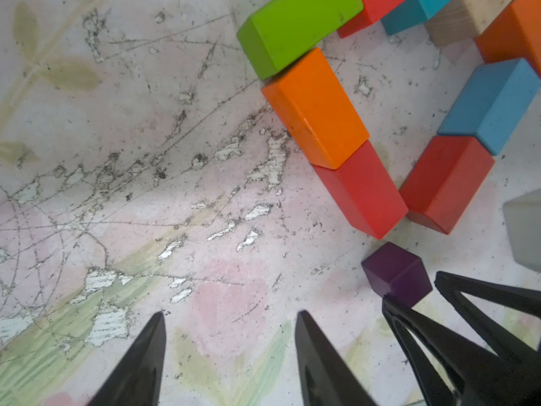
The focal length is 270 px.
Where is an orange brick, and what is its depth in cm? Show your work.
Pixel: (309, 100)
Endpoints: (289, 69), (350, 156)
Size in pixels = √((350 - 289)² + (156 - 69)²) = 106 px
True size ≈ 6.0 cm
Depth = focal length · true size / size in pixels = 270 · 6.0 / 106 = 15.3 cm
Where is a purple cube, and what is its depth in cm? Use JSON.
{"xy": [396, 274], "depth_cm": 18.9}
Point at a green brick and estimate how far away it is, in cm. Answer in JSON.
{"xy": [285, 29], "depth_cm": 13.9}
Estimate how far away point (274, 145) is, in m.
0.179
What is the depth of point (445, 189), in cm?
18.2
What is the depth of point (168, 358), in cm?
18.5
